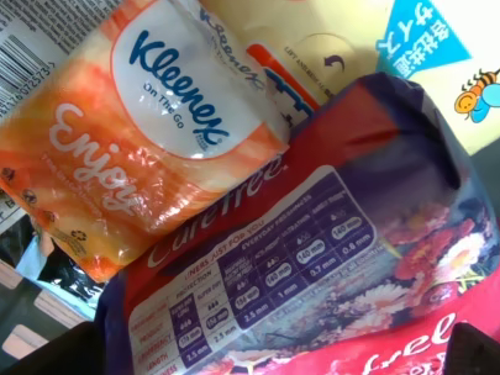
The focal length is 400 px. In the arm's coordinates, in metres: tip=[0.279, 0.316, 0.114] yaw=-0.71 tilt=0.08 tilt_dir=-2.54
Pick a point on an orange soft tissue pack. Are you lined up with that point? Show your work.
Orange soft tissue pack: at (138, 141)
Going straight down, the gripper lands at: (264, 344)
Gap right in the image ≈ -0.032 m
Gap up in the image ≈ 0.041 m
Image right, in the arm's axes = (cos(yaw), sin(yaw)) = (cos(-0.71), sin(-0.71)) = (0.758, -0.652)
Image up, in the arm's axes = (-sin(yaw), cos(yaw)) = (0.652, 0.758)
Move = gap right × image right + gap up × image up = -0.032 × (0.758, -0.652) + 0.041 × (0.652, 0.758) = (0.002, 0.052) m
Goal = tip + move = (0.279, 0.316) + (0.002, 0.052) = (0.281, 0.368) m
Length of the move = √(0.002² + 0.052²) = 0.052 m
Lined up (within 0.02 m)? 0.052 ≥ 0.02, so no
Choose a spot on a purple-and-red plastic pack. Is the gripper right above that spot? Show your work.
Purple-and-red plastic pack: at (329, 288)
Going straight down, the gripper lands at: (264, 344)
Gap right in the image ≈ 0.014 m
Gap up in the image ≈ 0.016 m
Image right, in the arm's axes = (cos(yaw), sin(yaw)) = (cos(-0.71), sin(-0.71)) = (0.758, -0.652)
Image up, in the arm's axes = (-sin(yaw), cos(yaw)) = (0.652, 0.758)
Move = gap right × image right + gap up × image up = 0.014 × (0.758, -0.652) + 0.016 × (0.652, 0.758) = (0.021, 0.003) m
Goal = tip + move = (0.279, 0.316) + (0.021, 0.003) = (0.300, 0.319) m
Length of the move = √(0.021² + 0.003²) = 0.021 m
Lined up (within 0.02 m)? 0.021 ≥ 0.02, so no
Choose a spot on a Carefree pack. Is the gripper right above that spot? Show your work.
Carefree pack: at (303, 276)
Going straight down, the gripper lands at: (264, 344)
Gap right in the image ≈ 0.008 m
Gap up in the image ≈ 0.018 m
Image right, in the arm's axes = (cos(yaw), sin(yaw)) = (cos(-0.71), sin(-0.71)) = (0.758, -0.652)
Image up, in the arm's axes = (-sin(yaw), cos(yaw)) = (0.652, 0.758)
Move = gap right × image right + gap up × image up = 0.008 × (0.758, -0.652) + 0.018 × (0.652, 0.758) = (0.018, 0.008) m
Goal = tip + move = (0.279, 0.316) + (0.018, 0.008) = (0.297, 0.324) m
Length of the move = √(0.018² + 0.008²) = 0.01970 m
Lined up (within 0.02 m)? 0.01970 < 0.02, so yes
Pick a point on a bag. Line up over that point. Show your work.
Bag: at (403, 42)
Going straight down, the gripper lands at: (264, 344)
Gap right in the image ≈ 0.039 m
Gap up in the image ≈ 0.059 m
Image right, in the arm's axes = (cos(yaw), sin(yaw)) = (cos(-0.71), sin(-0.71)) = (0.758, -0.652)
Image up, in the arm's axes = (-sin(yaw), cos(yaw)) = (0.652, 0.758)
Move = gap right × image right + gap up × image up = 0.039 × (0.758, -0.652) + 0.059 × (0.652, 0.758) = (0.068, 0.019) m
Goal = tip + move = (0.279, 0.316) + (0.068, 0.019) = (0.347, 0.335) m
Length of the move = √(0.068² + 0.019²) = 0.071 m
Lined up before the move (within 0.02 m)? 0.071 ≥ 0.02, so no
